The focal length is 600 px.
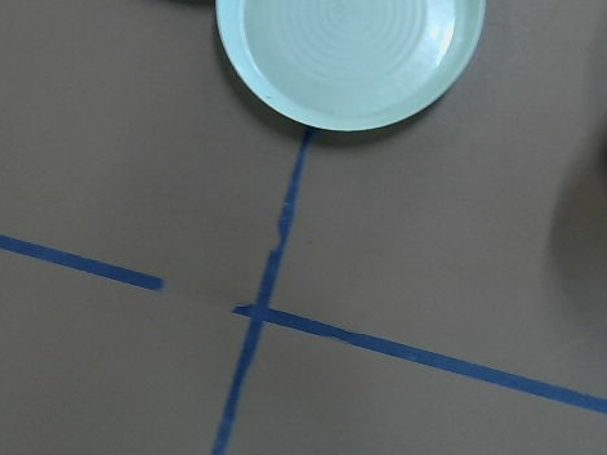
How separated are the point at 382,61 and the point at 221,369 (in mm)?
248

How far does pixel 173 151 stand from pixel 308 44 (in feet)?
0.41

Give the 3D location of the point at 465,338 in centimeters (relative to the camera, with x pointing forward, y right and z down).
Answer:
(41.7, 11.4, 7.8)

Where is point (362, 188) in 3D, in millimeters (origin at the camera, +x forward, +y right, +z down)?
(426, 42, -28)

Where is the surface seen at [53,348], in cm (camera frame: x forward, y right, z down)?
(43.1, -17.9, 8.7)

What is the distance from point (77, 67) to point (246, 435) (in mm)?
292

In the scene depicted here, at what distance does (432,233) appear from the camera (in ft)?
1.38

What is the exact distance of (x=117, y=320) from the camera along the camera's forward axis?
430mm

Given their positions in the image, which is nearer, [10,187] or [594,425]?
[594,425]

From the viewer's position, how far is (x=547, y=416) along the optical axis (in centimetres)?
41.2

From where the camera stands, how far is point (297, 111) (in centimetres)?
41.8

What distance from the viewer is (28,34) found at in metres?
0.44

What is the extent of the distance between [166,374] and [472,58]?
0.32 m

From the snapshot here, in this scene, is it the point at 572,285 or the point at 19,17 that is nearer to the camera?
the point at 572,285

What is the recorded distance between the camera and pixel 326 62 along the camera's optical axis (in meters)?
0.43

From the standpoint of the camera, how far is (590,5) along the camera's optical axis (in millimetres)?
425

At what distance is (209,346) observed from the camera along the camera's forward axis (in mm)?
425

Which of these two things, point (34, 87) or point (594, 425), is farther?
point (34, 87)

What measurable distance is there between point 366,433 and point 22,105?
34.4 centimetres

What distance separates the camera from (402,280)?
421mm

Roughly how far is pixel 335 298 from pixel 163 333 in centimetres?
12.6
